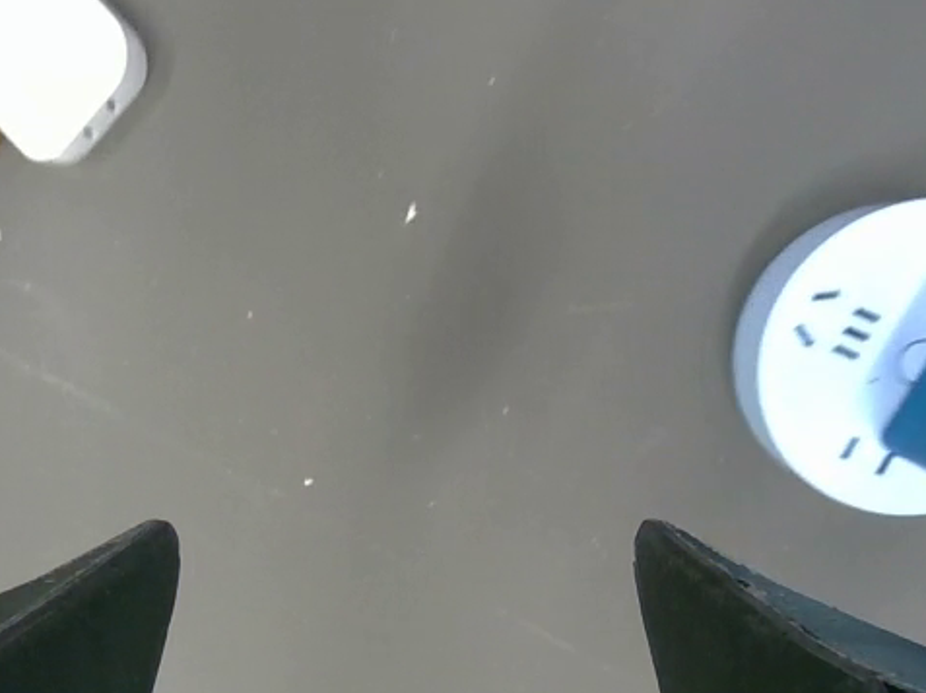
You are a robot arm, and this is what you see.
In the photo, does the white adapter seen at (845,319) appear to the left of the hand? no
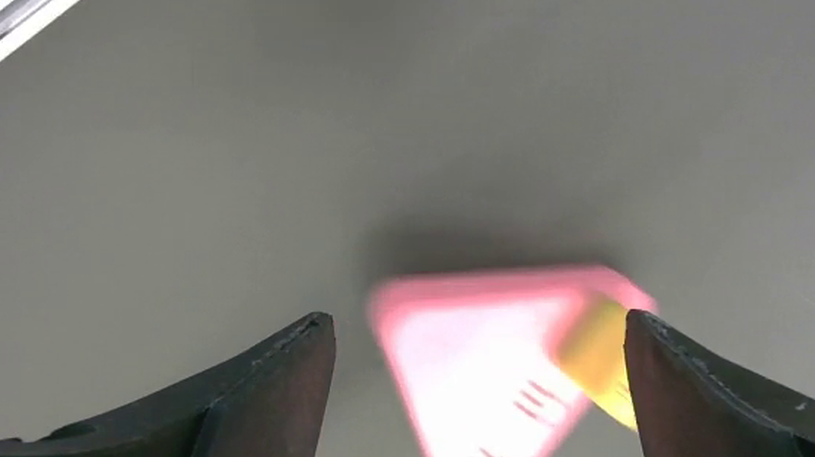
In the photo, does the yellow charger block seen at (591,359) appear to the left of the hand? no
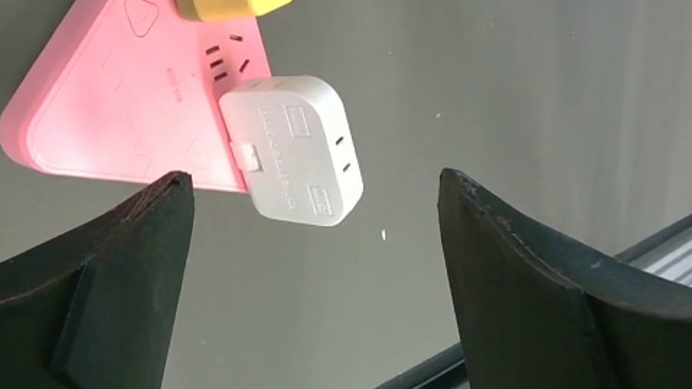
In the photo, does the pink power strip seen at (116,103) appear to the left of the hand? yes
